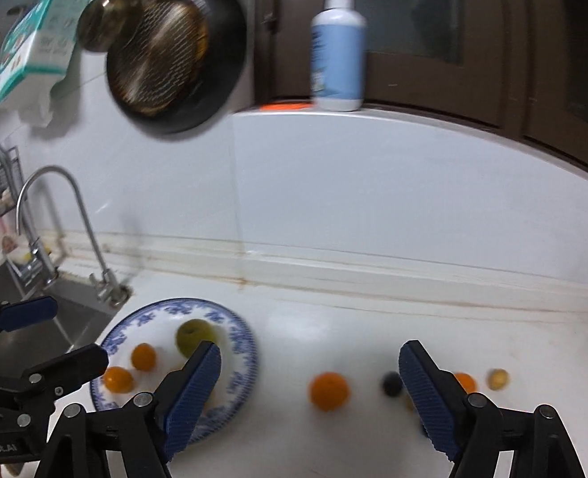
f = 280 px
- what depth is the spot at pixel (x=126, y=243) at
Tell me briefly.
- About 46cm.
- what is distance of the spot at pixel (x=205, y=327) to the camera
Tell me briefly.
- Looks like 28cm.
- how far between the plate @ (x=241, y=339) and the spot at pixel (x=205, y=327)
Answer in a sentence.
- It's about 5cm.
